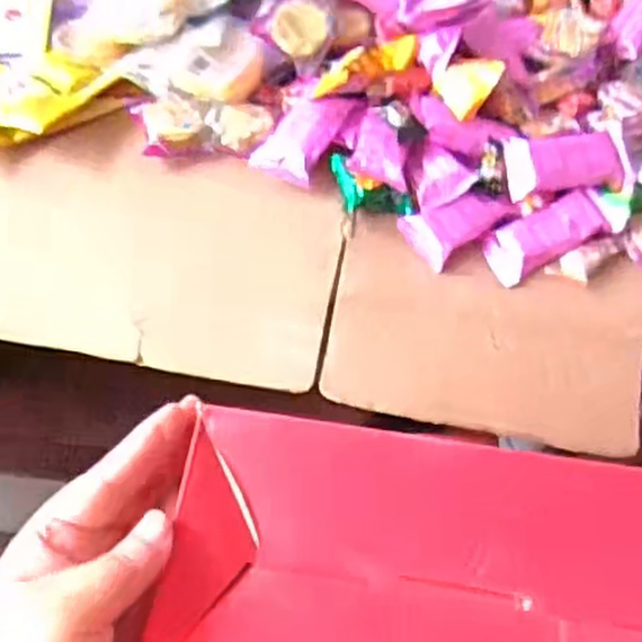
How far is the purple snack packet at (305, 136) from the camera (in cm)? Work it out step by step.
Endpoints: (337, 97), (282, 179)
Physical span ~ 7.2 cm
Span in the image = sqrt((337 - 282)**2 + (179 - 97)**2) = 99 px
Focal length ~ 790 px
Depth = focal length * physical span / span in the image = 790 * 7.2 / 99 = 57.5 cm
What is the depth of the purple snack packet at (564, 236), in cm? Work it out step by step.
Endpoints: (488, 266), (623, 197)
Physical span ~ 10.9 cm
Span in the image = sqrt((623 - 488)**2 + (266 - 197)**2) = 152 px
Depth = focal length * physical span / span in the image = 790 * 10.9 / 152 = 56.7 cm
